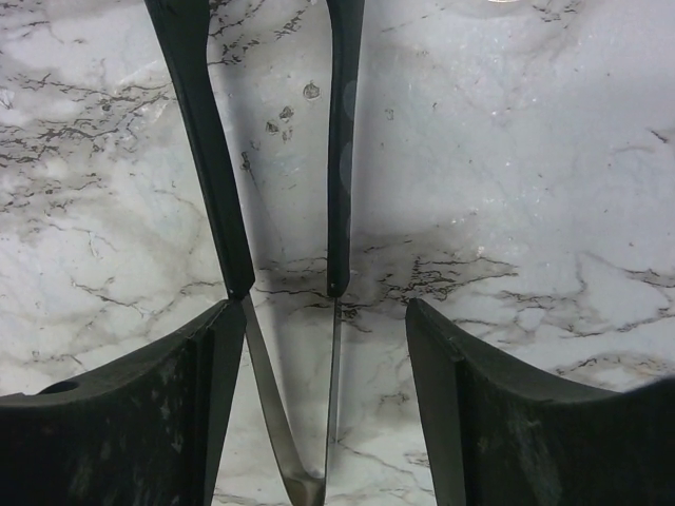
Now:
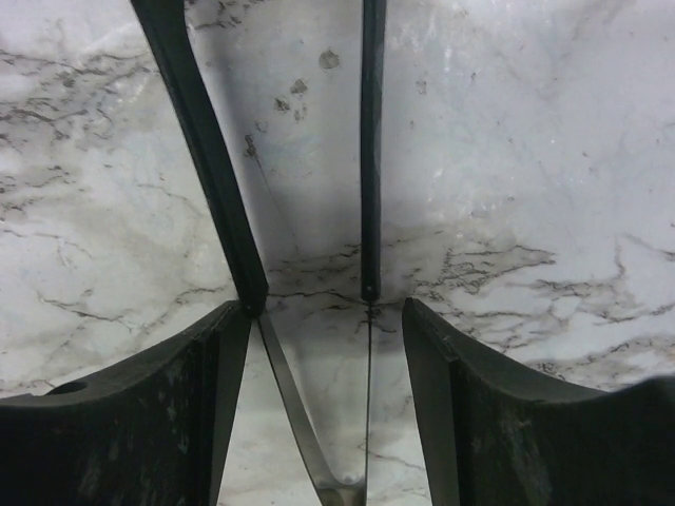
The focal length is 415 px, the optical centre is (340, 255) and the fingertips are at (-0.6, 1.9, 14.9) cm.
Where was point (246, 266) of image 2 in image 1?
[235, 259]
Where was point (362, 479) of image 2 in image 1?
[324, 474]
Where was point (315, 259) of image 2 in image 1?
[299, 261]
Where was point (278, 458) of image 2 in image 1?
[265, 445]
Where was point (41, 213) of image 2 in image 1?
[78, 211]
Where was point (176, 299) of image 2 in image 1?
[181, 290]
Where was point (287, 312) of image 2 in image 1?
[273, 307]
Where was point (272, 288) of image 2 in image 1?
[261, 284]
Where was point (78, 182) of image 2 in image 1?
[108, 187]
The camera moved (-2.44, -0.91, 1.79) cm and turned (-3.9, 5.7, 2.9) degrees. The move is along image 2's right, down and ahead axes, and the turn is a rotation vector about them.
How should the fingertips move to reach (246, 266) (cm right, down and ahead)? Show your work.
Same point in image 1: (235, 259)
Lens distortion: small
With the camera's turn undone = (235, 259) rotated by (3.9, -5.7, -2.9) degrees = (189, 237)
Parallax in x = 189 - 246 = -57 px
Pixels from centre = 189 - 340 = -151 px
Depth = (focal length * move right - pixels from centre * move ahead) / parallax = (415 * (-2.44) - (-151) * 1.79) / (-57) = (-1012.6 - (-270.29)) / (-57) = -742.31 / (-57) = 13.0 cm
Right of the camera = (x - centre x) * depth / focal length = (246 - 340) * 13.0 / 415 = -2.9 cm
Down from the camera = (y - centre y) * depth / focal length = (266 - 255) * 13.0 / 415 = 0.3 cm
From the fingertips = (right, down, depth) - fingertips = (-2.9, 0.3, 13.0) - (-0.6, 1.9, 14.9) = (-2.3, -1.6, -1.9) cm
Would closing now pinch that exact spot? no
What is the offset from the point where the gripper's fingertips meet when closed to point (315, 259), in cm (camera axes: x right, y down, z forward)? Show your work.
Same point in image 1: (299, 261)
Lens distortion: small
With the camera's turn undone = (299, 261) rotated by (3.9, -5.7, -2.9) degrees = (256, 236)
Parallax in x = 256 - 315 = -59 px
Pixels from centre = 256 - 340 = -84 px
Depth = (focal length * move right - pixels from centre * move ahead) / parallax = (415 * (-2.44) - (-84) * 1.79) / (-59) = (-1012.6 - (-150.36)) / (-59) = -862.24 / (-59) = 14.6 cm
Right of the camera = (x - centre x) * depth / focal length = (315 - 340) * 14.6 / 415 = -0.9 cm
Down from the camera = (y - centre y) * depth / focal length = (259 - 255) * 14.6 / 415 = 0.1 cm
From the fingertips = (right, down, depth) - fingertips = (-0.9, 0.1, 14.6) - (-0.6, 1.9, 14.9) = (-0.3, -1.8, -0.3) cm
Would closing now pinch that exact spot? maybe
